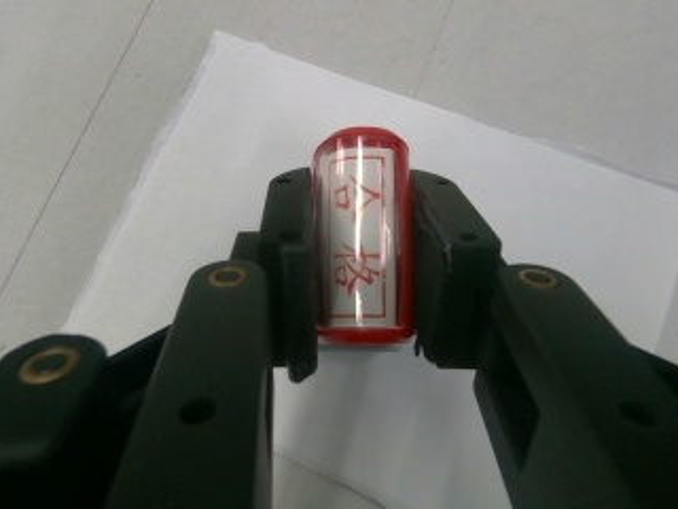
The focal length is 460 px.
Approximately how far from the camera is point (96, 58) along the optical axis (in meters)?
0.144

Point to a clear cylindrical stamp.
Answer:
[361,242]

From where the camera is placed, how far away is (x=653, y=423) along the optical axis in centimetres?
5.3

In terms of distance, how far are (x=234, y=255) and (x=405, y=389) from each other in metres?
0.062

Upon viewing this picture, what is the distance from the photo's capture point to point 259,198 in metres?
0.133

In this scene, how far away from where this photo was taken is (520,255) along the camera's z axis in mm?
132

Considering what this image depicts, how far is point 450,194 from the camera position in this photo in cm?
10.1

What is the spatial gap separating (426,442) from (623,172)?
0.318ft

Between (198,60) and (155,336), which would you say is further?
(198,60)

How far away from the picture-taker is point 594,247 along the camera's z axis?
133 mm

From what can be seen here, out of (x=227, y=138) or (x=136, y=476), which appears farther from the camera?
(x=227, y=138)

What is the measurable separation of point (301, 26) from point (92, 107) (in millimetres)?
71

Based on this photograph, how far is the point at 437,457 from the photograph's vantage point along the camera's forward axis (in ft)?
0.400

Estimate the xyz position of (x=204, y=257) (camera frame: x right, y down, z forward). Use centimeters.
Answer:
(-3.8, 0.1, 13.0)

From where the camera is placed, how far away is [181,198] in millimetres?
133

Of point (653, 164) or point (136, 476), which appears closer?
point (136, 476)

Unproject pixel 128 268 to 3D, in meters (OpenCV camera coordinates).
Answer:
(-0.060, 0.004, 0.129)

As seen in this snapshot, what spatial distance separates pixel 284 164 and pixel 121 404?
0.085m
